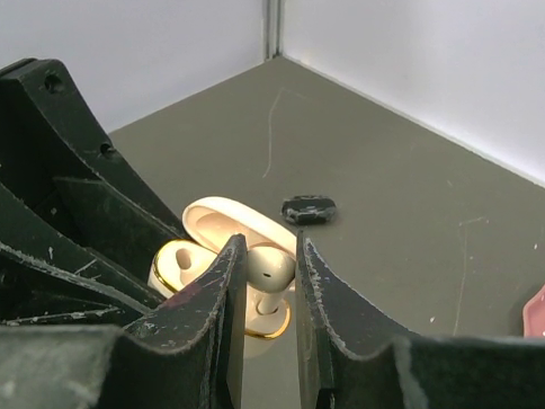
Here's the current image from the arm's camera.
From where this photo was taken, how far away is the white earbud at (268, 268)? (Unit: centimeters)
Approximately 15.0 centimeters.
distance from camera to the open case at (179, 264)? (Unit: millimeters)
Somewhere near 161 millimeters.
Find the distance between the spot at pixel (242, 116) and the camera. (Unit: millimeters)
I'd estimate 717 millimeters.
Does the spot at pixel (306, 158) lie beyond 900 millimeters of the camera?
no
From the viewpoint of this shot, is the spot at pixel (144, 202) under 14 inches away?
yes
